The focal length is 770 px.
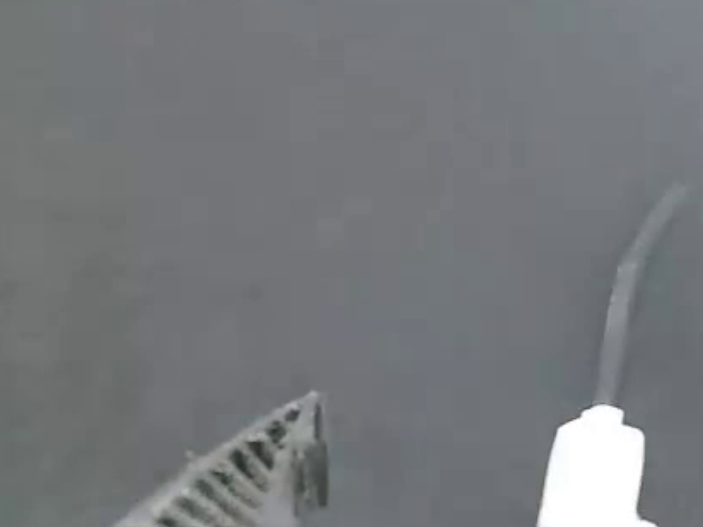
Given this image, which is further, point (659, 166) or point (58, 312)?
point (659, 166)

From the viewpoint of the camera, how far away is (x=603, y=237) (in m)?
0.358

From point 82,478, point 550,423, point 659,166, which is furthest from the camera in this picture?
point 659,166

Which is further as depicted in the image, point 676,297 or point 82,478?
point 676,297

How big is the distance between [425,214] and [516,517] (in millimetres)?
138

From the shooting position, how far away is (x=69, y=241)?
12.95 inches

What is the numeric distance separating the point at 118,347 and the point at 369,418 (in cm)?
10.7

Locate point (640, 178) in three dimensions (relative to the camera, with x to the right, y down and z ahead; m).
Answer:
(0.138, -0.041, 0.367)

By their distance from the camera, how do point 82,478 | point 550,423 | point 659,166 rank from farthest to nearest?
point 659,166 > point 550,423 > point 82,478

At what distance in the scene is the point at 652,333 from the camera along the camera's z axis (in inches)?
13.71

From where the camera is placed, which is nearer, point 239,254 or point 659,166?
point 239,254

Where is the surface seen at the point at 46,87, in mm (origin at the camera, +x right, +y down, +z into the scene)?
(-131, -76, 346)

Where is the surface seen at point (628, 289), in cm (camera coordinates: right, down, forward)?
(12.7, 1.2, 35.0)

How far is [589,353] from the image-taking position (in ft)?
1.126

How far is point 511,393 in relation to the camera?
33.4 centimetres

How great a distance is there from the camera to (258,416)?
31.9 cm

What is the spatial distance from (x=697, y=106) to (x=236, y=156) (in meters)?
0.226

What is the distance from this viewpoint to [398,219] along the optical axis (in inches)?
13.76

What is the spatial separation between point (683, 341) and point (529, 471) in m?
0.095

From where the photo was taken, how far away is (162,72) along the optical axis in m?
0.354

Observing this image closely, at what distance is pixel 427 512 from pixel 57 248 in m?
0.188

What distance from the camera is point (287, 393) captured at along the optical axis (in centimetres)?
32.4

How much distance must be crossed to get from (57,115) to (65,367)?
0.109m
